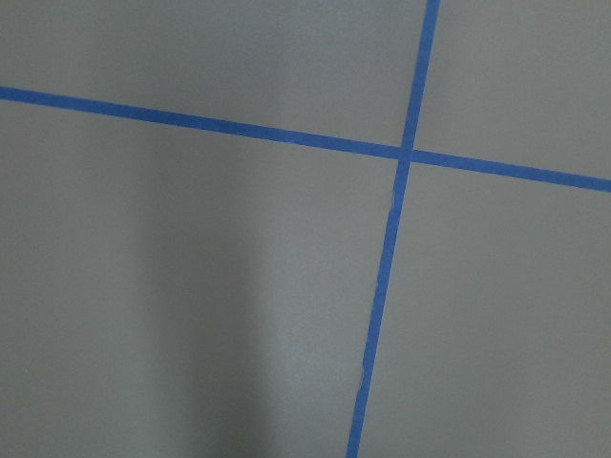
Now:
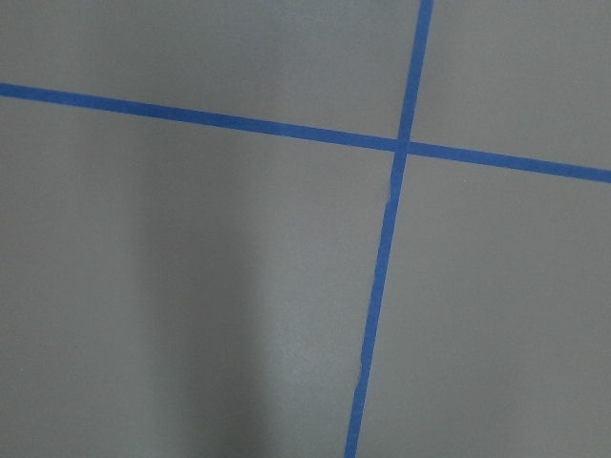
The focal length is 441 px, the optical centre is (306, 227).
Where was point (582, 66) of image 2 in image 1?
[584, 77]
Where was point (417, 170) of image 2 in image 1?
[420, 177]
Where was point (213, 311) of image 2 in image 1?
[217, 315]
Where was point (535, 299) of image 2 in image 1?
[535, 306]
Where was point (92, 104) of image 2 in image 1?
[100, 109]
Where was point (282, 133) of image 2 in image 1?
[287, 139]
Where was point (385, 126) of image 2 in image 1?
[389, 134]
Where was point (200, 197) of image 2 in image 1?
[205, 202]
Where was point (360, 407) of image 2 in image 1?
[361, 412]
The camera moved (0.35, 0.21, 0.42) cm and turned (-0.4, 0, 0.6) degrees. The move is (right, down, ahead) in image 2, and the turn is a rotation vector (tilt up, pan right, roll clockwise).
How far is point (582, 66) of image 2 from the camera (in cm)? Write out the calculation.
Match in image 1: (584, 77)
Lens distortion: small
Without the rotation = (584, 77) rotated by (0.4, 0, -0.6) degrees = (583, 71)
Shift in y = 71 - 66 = 5 px, too small to triangulate
Depth by eye ≈ 34.6 cm
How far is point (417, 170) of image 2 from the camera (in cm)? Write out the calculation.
Match in image 1: (420, 177)
Lens distortion: small
Without the rotation = (420, 177) rotated by (0.4, 0, -0.6) degrees = (420, 173)
Shift in x = 420 - 417 = 3 px, too small to triangulate
Depth by eye ≈ 35.5 cm
